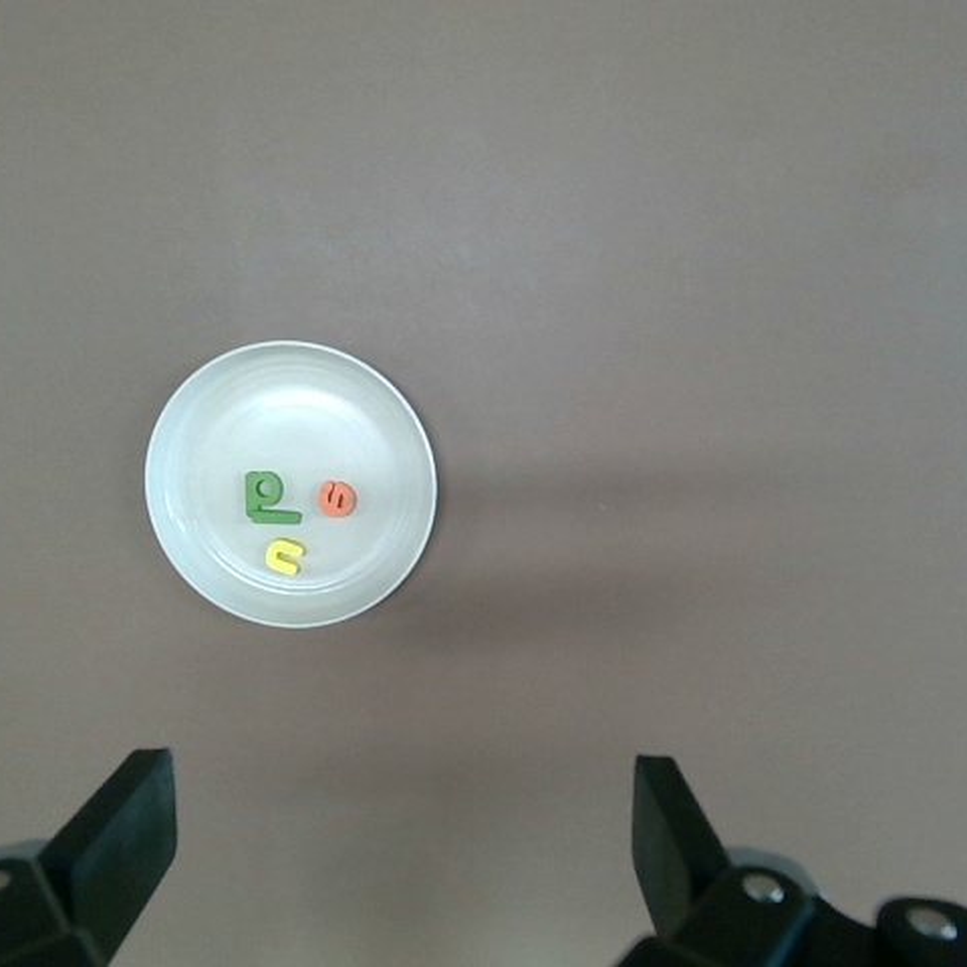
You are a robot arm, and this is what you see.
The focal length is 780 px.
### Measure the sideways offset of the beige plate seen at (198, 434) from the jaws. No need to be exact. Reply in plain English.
Seen from the wrist camera, the beige plate seen at (198, 434) is offset from the fingertips by 7 inches left.

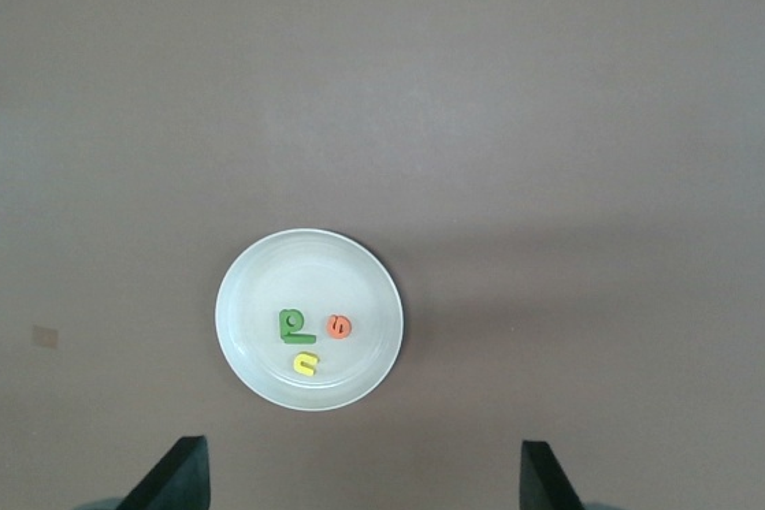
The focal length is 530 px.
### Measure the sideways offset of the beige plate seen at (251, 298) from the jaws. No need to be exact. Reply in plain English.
Seen from the wrist camera, the beige plate seen at (251, 298) is offset from the fingertips by 6 inches left.

